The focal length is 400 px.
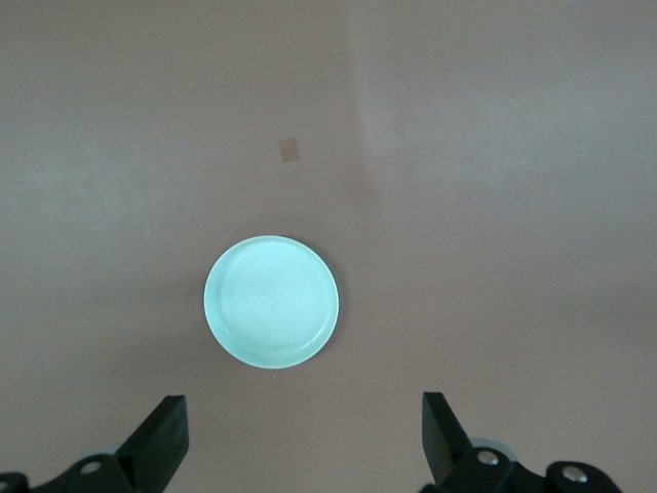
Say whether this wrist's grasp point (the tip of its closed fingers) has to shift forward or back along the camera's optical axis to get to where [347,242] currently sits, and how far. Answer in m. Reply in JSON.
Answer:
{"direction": "forward", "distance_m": 0.381}

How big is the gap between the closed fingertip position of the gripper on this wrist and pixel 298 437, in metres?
0.47

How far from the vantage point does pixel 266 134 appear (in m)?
0.53

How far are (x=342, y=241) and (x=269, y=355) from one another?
0.19m

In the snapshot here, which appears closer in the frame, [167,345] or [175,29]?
[175,29]

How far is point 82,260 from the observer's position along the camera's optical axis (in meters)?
0.56

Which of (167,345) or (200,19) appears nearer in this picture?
(200,19)

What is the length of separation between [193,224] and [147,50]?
237 millimetres

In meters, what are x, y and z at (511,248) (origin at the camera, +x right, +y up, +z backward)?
(0.242, 0.004, -0.533)

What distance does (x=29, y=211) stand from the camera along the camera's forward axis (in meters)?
0.56

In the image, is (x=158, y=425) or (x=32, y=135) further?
(x=32, y=135)

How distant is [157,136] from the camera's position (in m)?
0.54

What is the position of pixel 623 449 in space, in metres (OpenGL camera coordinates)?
(0.416, -0.283, -0.563)

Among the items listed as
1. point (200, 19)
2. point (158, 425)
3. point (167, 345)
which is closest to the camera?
point (158, 425)

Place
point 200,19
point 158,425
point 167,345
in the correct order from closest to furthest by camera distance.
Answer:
point 158,425 < point 200,19 < point 167,345

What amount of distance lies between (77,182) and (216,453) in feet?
1.45

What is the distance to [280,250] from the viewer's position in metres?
0.55

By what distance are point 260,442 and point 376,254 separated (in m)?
0.33

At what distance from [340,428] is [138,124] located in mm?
513

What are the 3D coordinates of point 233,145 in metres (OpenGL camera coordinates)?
(-0.132, 0.142, -0.535)

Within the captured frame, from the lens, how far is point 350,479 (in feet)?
1.93

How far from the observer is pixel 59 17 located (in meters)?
0.53

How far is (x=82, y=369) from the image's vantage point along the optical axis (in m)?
0.58

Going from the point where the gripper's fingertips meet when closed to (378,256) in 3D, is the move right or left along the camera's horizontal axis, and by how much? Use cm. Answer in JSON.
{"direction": "right", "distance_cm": 7.4}

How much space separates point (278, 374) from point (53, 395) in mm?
343

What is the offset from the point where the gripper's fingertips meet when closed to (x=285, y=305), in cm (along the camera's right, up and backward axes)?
(-5.4, -1.4, -39.4)

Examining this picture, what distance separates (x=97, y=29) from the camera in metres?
0.53
